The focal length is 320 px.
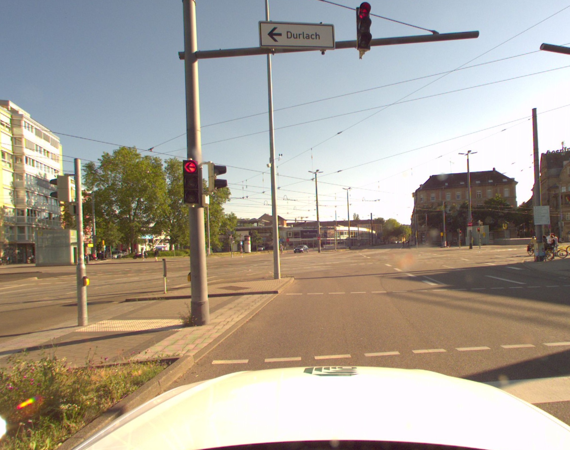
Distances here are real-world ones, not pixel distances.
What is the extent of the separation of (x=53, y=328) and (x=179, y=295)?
11.5 ft

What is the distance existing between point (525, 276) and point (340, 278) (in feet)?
26.8

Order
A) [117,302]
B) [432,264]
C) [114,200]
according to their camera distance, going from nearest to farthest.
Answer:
[117,302] → [432,264] → [114,200]

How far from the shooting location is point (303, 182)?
829 inches

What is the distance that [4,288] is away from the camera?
1666 cm

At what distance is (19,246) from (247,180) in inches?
1922

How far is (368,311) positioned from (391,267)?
12971mm

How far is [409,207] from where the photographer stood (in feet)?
127

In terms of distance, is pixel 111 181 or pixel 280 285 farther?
pixel 111 181

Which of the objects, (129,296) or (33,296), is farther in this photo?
(33,296)

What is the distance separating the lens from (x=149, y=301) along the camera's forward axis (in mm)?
10195

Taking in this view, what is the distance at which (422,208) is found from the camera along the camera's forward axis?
250 feet

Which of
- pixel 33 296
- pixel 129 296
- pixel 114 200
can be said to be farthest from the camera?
pixel 114 200

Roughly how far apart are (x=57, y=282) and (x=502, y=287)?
21.0 m

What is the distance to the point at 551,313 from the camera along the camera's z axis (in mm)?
6221

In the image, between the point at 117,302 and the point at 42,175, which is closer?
the point at 117,302

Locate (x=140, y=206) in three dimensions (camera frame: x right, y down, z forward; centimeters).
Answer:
(-2680, -342, 6595)

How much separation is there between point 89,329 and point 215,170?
13.3 ft

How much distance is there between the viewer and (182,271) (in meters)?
23.4

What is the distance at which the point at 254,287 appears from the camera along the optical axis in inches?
448

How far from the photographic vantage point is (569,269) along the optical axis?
14596mm

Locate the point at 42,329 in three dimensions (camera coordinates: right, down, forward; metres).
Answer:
(-4.91, 2.15, 7.30)

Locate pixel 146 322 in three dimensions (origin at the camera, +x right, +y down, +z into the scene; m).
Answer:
(-2.83, 2.02, 7.10)
